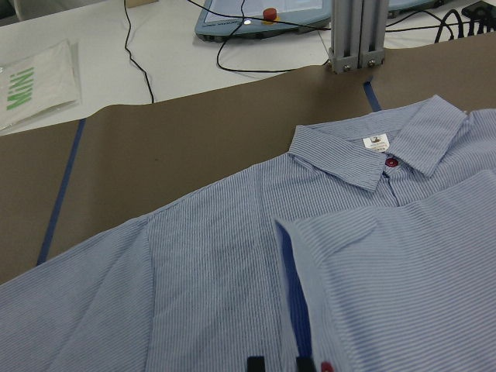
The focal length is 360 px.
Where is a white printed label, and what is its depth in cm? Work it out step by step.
Location: (376, 142)
Edges: (365, 145), (388, 142)
Apparent size = sqrt((388 - 365)**2 + (145 - 142)**2) = 23 px
Real size ~ 2.5 cm
Depth = focal length * real size / apparent size = 360 * 2.5 / 23 = 39.1 cm
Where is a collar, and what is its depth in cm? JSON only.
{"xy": [428, 124], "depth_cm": 40.0}
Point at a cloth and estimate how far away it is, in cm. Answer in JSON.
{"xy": [214, 311], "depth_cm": 31.4}
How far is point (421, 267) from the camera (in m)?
0.30
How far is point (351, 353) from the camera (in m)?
0.27
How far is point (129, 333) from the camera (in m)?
0.32
